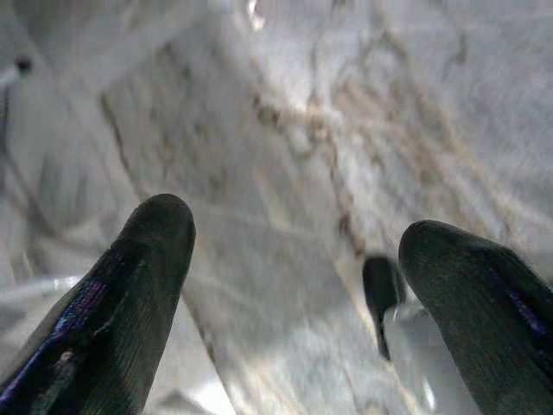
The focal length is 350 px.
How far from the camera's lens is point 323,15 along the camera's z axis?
713mm

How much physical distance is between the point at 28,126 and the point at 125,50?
0.309 meters

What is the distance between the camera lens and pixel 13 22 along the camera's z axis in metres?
0.889

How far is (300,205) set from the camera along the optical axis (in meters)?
0.698

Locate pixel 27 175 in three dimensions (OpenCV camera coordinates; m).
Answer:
(-0.624, -0.084, 0.860)

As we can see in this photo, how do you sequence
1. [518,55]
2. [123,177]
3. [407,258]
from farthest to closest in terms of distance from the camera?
[123,177] > [518,55] > [407,258]

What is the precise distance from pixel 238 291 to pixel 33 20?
0.861 m

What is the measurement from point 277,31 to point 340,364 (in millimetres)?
679

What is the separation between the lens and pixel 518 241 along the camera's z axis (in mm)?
639

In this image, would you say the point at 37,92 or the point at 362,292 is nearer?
the point at 362,292

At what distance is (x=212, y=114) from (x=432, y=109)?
0.441 metres

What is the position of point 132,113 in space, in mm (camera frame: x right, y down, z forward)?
(-341, -223, 809)

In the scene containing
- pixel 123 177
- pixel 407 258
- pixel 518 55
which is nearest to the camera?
pixel 407 258

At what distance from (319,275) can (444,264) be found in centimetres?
61.4

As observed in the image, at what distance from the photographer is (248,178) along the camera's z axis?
28.24 inches

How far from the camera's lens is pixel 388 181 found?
0.675 metres

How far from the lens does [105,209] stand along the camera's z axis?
0.801 metres

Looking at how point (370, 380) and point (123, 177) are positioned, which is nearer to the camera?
point (370, 380)

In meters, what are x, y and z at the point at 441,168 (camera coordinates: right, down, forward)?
(0.307, -0.079, 0.662)

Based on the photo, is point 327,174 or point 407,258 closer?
point 407,258

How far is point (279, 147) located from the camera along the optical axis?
0.711 meters

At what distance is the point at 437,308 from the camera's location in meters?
0.086

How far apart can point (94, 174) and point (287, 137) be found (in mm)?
466
